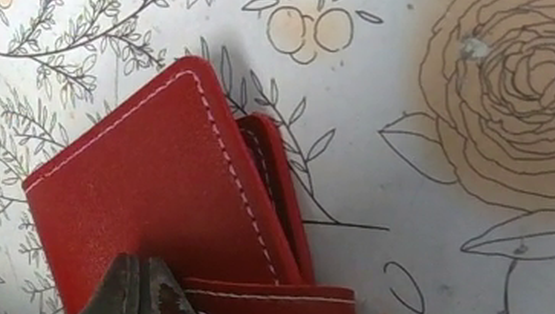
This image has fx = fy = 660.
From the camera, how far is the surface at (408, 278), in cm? 12.7
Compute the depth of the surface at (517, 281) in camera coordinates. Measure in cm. 11.7
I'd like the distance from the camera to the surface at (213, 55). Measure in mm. 148
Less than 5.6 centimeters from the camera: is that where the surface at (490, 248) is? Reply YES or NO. NO
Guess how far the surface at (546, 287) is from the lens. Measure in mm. 115
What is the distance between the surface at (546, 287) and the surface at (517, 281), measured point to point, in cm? 0.4
